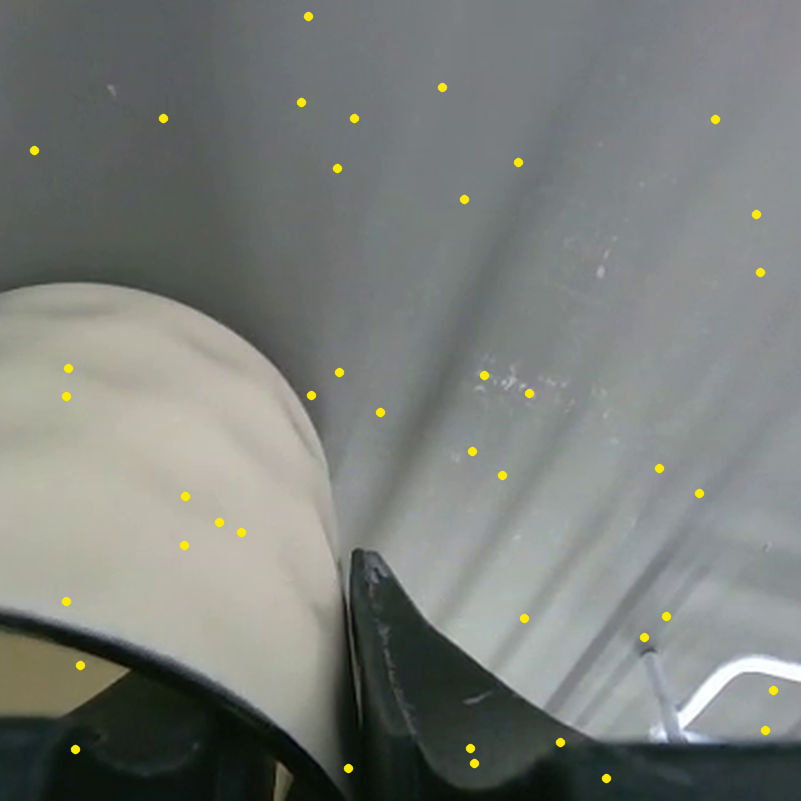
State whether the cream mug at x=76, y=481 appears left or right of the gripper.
left
